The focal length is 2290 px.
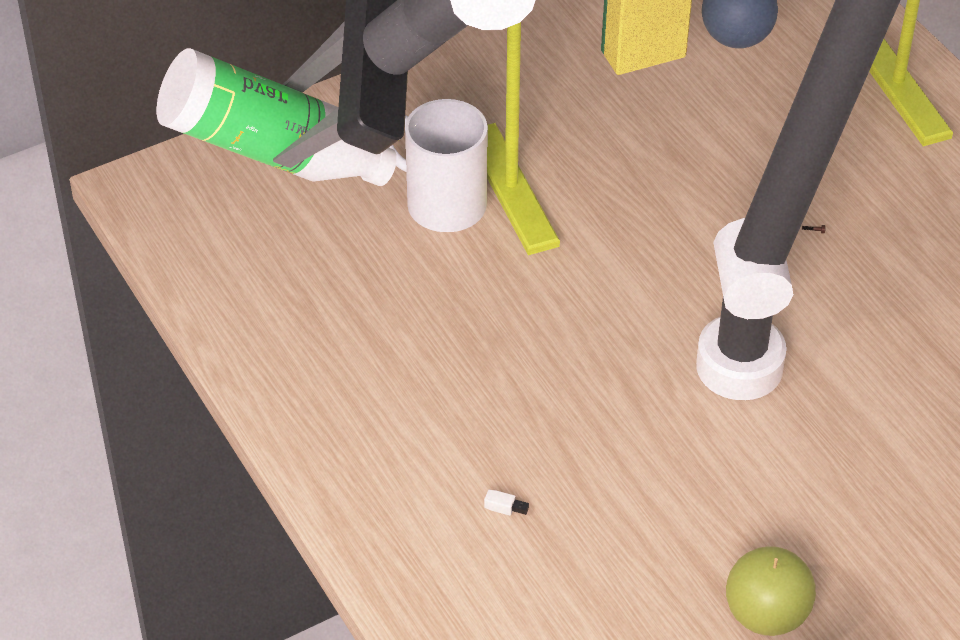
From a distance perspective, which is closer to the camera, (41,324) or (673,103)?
(673,103)

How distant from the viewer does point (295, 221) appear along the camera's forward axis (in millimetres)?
2052

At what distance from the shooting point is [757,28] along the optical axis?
6.519 ft

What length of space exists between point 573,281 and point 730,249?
21.2cm

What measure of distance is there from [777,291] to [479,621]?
0.35 metres

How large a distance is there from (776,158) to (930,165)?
0.40m

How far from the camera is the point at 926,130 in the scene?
6.934ft

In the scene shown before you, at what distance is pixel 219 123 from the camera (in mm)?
1639

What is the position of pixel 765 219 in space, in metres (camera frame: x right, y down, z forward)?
(0.221, -0.078, 1.778)

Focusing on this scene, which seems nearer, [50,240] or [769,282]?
[769,282]

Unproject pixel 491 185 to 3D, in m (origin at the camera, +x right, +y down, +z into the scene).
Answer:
(0.010, -0.122, 2.077)

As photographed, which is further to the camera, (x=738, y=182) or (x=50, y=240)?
(x=50, y=240)

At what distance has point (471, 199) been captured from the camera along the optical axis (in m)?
2.02

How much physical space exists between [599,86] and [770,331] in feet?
1.19

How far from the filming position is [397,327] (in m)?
1.97

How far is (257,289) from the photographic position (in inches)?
78.65

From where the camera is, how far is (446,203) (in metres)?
2.02
